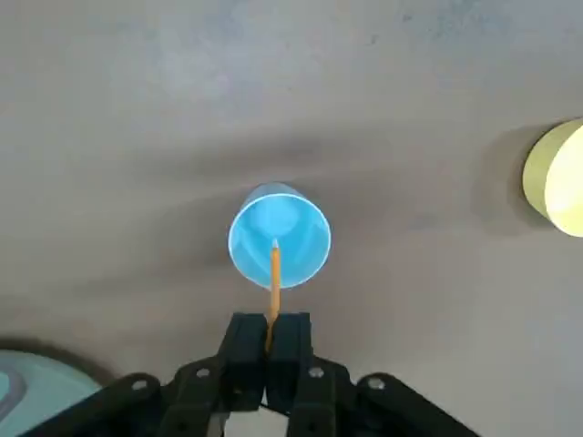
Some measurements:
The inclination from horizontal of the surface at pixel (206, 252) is 0°.
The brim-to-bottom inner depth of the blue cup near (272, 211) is 0.076 metres.
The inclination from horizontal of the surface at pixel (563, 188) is 6°.
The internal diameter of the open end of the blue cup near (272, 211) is 0.072 metres.
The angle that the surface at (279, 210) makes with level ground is 3°.
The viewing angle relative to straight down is 20°.
